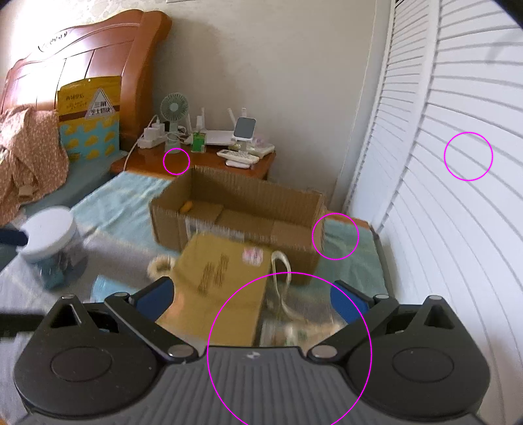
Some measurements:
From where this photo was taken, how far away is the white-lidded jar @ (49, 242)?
21.4 cm
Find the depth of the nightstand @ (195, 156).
77.8 cm
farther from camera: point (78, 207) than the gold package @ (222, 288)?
yes
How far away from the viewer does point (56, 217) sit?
25.1 cm
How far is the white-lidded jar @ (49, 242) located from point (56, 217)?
5.4 cm
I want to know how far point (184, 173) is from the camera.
37.5 cm
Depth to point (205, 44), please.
76.3 cm
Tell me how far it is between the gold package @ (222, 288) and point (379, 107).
80.6 cm
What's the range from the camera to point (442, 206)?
23.7 cm
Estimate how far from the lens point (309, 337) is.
19.0 cm
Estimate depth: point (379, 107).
68.5 cm
